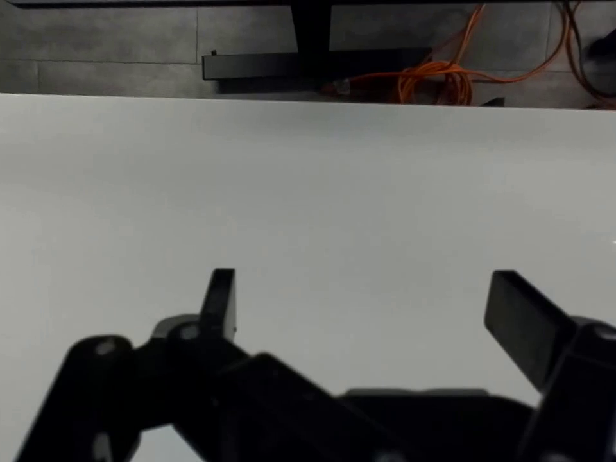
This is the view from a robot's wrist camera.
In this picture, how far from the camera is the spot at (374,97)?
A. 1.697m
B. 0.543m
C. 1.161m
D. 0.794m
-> C
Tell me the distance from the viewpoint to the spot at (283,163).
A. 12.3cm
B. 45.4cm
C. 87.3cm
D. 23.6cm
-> B
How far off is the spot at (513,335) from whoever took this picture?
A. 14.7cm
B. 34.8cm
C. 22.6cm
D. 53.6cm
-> A
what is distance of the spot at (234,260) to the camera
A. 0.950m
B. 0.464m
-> B
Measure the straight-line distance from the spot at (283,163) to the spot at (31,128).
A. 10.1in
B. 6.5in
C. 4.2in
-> A
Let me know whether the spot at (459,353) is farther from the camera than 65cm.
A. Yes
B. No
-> B
